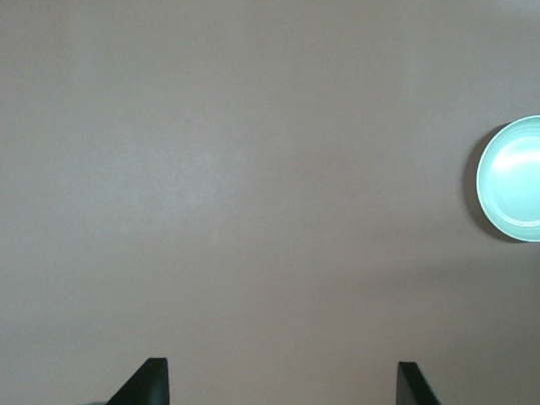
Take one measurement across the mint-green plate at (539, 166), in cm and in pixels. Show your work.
Physical span ≈ 19.7 cm
Opposite edges: (538, 115), (538, 241)
Span in the image = 241 - 115 = 126 px
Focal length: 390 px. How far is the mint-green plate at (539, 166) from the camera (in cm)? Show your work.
Depth = focal length · physical span / span in the image = 390 · 19.7 / 126 = 61.0 cm
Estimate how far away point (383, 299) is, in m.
0.653
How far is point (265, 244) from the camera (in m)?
0.643
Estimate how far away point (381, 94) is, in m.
0.619
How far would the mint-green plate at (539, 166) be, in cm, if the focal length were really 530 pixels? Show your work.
Depth = focal length · physical span / span in the image = 530 · 19.7 / 126 = 82.9 cm
